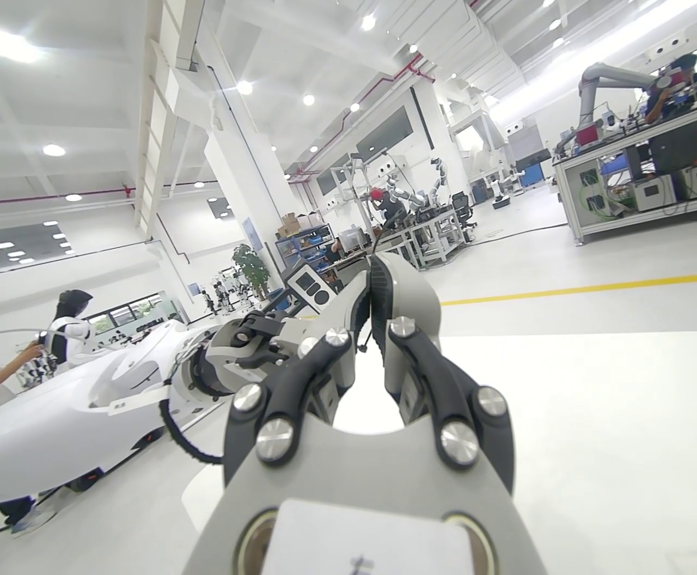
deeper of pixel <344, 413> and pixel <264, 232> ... Pixel <264, 232>.
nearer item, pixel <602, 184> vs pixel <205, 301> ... Pixel <602, 184>.
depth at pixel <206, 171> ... 6.57 meters.
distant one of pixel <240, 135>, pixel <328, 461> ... Pixel <240, 135>.
